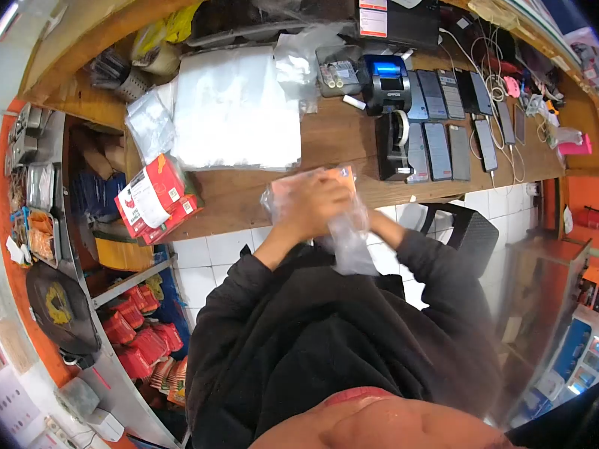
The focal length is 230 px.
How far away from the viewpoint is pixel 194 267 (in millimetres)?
1501

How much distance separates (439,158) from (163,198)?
0.698m

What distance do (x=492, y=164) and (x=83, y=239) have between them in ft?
7.296

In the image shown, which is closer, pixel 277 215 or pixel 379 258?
pixel 277 215

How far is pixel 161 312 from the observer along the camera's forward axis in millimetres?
1280

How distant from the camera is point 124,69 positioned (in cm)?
35.7

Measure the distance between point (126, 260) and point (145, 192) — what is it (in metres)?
0.999

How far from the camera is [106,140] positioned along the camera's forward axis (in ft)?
3.027

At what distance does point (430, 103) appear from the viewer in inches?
20.25

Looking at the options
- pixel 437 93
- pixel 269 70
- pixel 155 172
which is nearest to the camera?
pixel 155 172

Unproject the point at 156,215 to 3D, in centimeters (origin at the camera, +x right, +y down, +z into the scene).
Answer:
(-30.4, -1.7, 42.3)

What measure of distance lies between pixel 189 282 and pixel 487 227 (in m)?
1.854

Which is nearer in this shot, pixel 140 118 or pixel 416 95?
pixel 140 118

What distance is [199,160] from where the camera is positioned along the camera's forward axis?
524 millimetres

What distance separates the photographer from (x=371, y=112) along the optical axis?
0.502 m

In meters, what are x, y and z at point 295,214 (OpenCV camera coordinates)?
(-0.007, -0.016, 0.376)

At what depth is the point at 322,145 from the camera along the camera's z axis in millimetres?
542

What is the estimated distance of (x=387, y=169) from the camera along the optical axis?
54.4 centimetres

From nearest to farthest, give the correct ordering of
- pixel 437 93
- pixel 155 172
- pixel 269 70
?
1. pixel 155 172
2. pixel 269 70
3. pixel 437 93

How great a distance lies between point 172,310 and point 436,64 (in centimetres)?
186.7

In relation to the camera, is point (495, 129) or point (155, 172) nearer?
point (155, 172)

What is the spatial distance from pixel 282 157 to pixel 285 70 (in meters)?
0.222

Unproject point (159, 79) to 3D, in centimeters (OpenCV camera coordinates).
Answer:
(-40.6, -42.1, 47.8)
